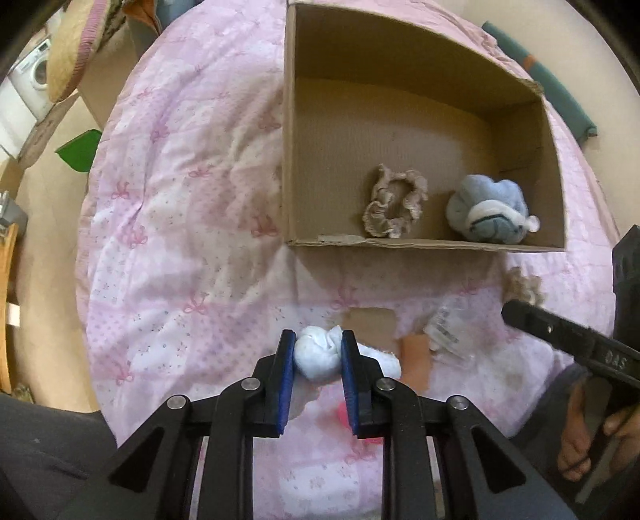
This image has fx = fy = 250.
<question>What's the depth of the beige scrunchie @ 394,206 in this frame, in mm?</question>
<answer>222 millimetres</answer>
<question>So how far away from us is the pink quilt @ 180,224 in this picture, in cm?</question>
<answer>18.8 centimetres</answer>
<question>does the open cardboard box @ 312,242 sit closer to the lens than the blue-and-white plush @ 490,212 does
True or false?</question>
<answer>true</answer>
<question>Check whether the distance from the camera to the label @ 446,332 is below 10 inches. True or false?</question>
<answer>true</answer>
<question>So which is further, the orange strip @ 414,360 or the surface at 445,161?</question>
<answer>the surface at 445,161</answer>
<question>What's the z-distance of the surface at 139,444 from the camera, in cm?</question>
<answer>4.3 centimetres</answer>
